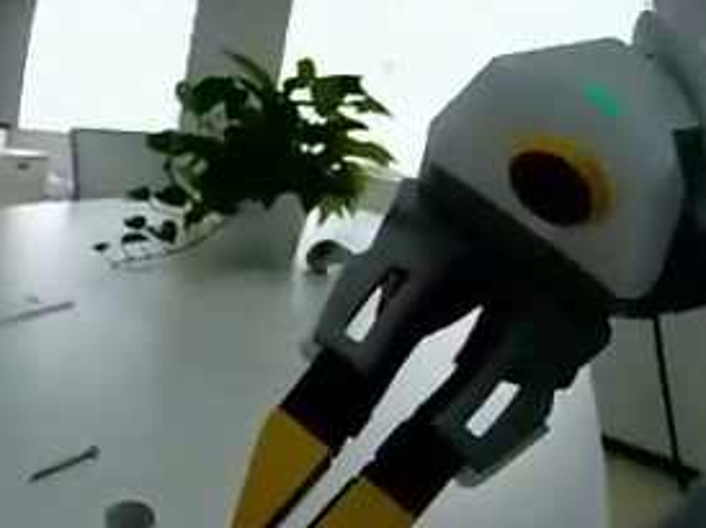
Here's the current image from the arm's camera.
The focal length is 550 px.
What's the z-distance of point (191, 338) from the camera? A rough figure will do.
0.54 m
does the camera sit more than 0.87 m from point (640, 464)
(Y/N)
Y
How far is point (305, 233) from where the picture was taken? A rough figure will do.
1.07 m
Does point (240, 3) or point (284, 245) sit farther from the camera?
point (240, 3)
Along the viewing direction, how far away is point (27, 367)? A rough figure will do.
0.39 m
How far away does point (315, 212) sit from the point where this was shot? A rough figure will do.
0.99 m
